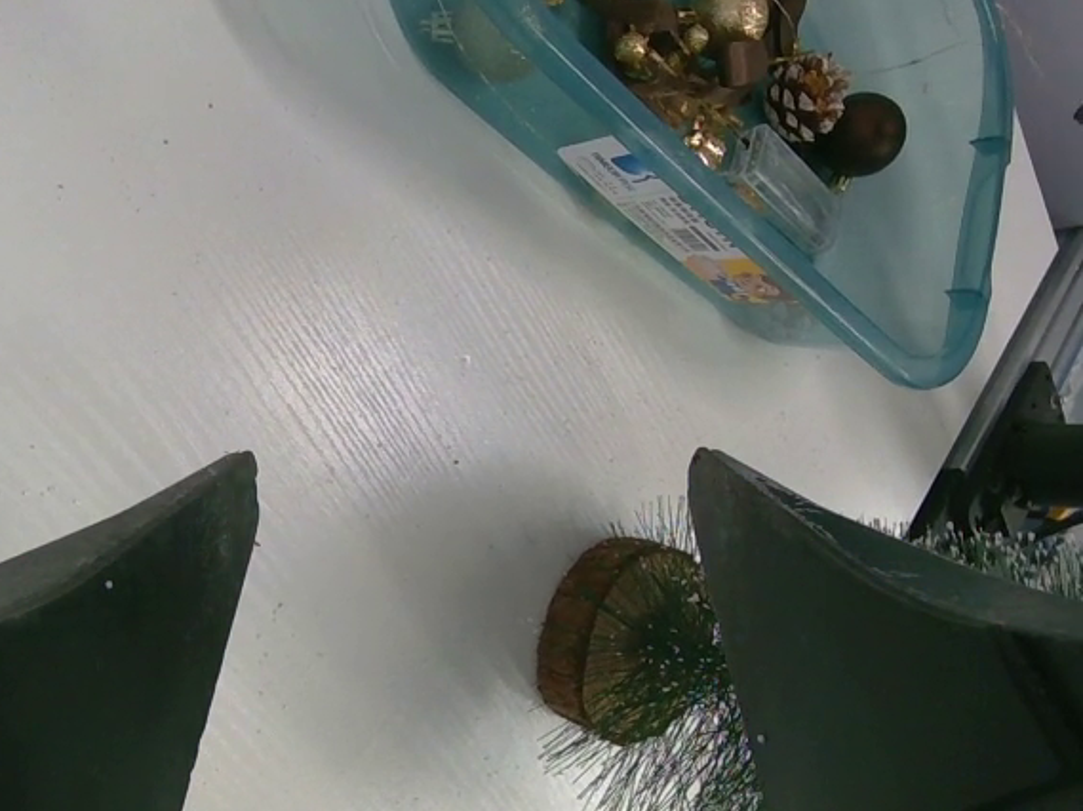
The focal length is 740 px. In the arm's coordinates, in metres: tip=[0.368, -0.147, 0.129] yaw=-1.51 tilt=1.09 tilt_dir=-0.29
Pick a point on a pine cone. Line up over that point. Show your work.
Pine cone: at (806, 92)
Spot straight below the gripper: (281, 454)
Gap right in the picture: about 0.266 m
Gap up in the picture: about 0.185 m
Picture right, in the arm's axes = (cos(yaw), sin(yaw)) = (cos(-1.51), sin(-1.51)) = (0.061, -0.998)
Picture up, in the arm's axes = (-sin(yaw), cos(yaw)) = (0.998, 0.061)
Move = gap right * picture right + gap up * picture up = 0.266 * (0.061, -0.998) + 0.185 * (0.998, 0.061) = (0.201, -0.254) m
Goal = tip + move = (0.368, -0.147) + (0.201, -0.254) = (0.569, -0.401) m
Length of the move = sqrt(0.201^2 + (-0.254)^2) = 0.324 m
Lined up before moving (within 0.02 m)? 0.324 >= 0.02, so no
